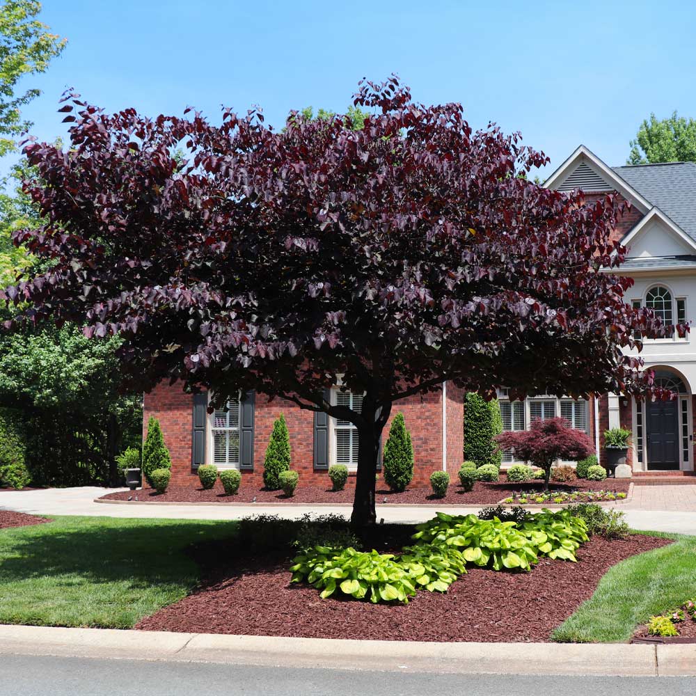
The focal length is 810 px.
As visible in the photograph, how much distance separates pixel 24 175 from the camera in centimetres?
1794

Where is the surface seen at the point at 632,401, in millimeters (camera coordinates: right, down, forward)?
(8662, 1643, 24734)

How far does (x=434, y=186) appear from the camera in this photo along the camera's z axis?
8.79m

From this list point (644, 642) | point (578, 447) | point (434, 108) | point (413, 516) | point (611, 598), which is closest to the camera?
point (644, 642)

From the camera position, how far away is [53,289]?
27.2 feet

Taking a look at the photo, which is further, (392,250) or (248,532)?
(248,532)

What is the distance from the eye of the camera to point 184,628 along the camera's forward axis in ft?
23.0

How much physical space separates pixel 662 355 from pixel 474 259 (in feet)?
58.6

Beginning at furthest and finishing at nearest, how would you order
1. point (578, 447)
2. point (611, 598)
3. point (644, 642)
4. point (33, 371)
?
point (33, 371)
point (578, 447)
point (611, 598)
point (644, 642)

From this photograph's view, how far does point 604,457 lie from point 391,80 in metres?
17.6

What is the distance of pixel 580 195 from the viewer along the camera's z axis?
9.66 meters

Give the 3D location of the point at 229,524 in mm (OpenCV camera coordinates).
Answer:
(-2067, 3073, 14141)

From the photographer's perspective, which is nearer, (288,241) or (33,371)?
(288,241)

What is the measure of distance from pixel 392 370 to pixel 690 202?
785 inches

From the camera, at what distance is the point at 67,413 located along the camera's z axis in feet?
90.9

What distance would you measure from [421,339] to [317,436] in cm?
1393

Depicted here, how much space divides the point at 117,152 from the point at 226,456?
49.3ft

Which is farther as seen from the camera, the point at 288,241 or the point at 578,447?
the point at 578,447

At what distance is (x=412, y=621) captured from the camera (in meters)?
6.95

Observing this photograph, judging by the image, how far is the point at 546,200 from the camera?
365 inches

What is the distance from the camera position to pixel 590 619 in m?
6.95

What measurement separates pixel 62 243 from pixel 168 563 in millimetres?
4119

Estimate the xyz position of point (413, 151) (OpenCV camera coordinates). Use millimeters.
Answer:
(738, -2206, 9109)
